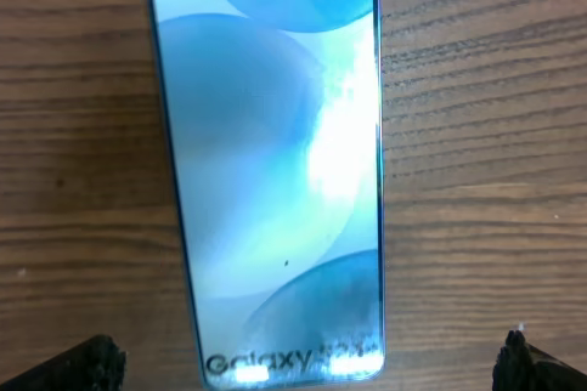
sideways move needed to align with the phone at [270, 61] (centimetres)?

left 1.5 cm

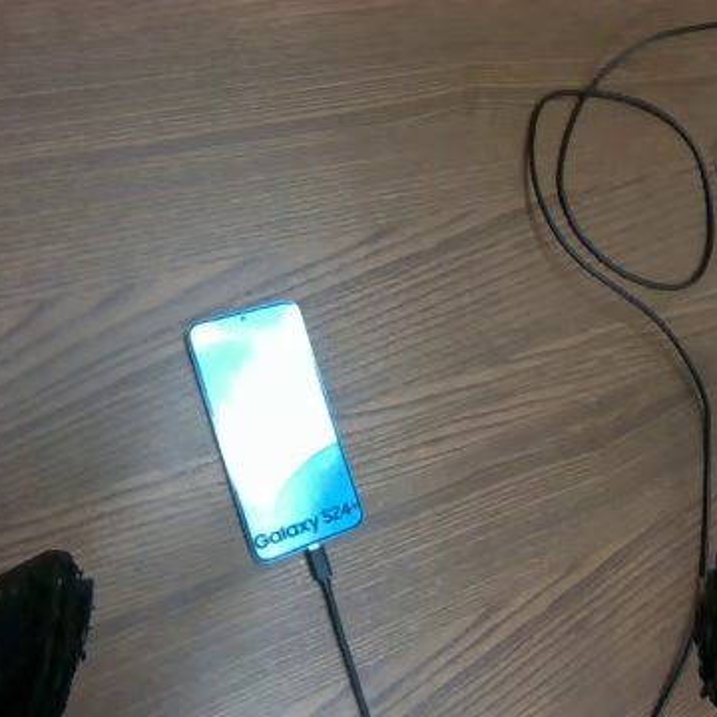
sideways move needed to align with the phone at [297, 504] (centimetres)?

left 6.8 cm

